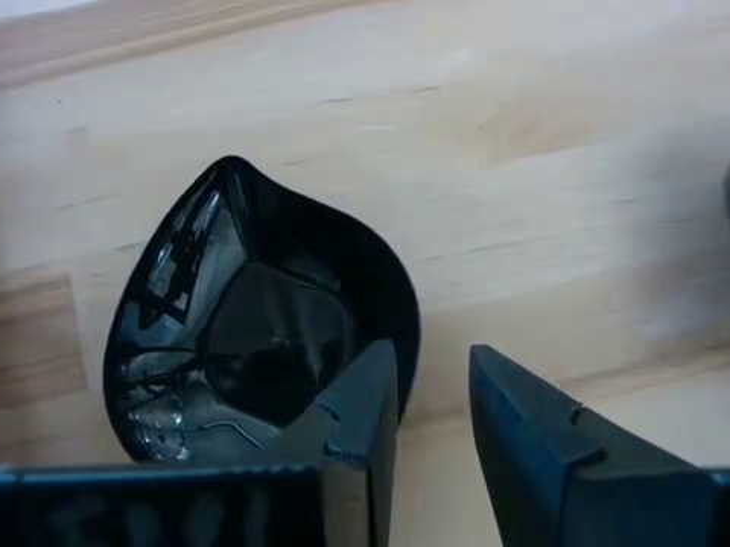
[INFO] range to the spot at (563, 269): 16 centimeters
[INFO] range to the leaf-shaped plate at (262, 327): 15 centimeters
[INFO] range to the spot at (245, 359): 15 centimeters
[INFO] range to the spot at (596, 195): 16 centimeters
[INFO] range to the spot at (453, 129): 17 centimeters
